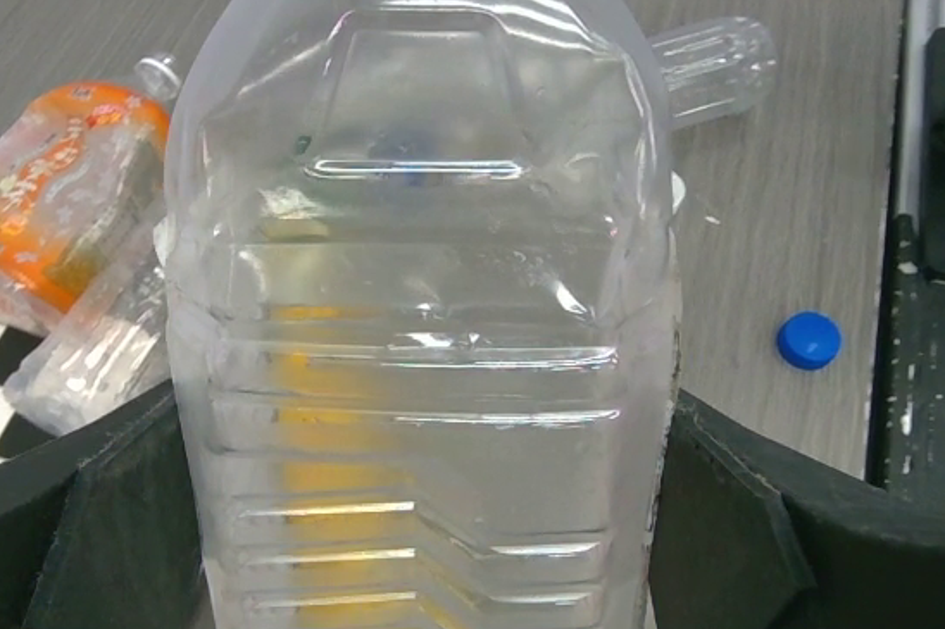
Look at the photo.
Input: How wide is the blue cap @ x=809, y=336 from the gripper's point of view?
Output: Approximately 3.0 centimeters.
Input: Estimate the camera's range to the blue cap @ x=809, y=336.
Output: That's 39.5 centimeters.
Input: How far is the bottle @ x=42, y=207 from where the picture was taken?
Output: Maybe 41.7 centimeters.
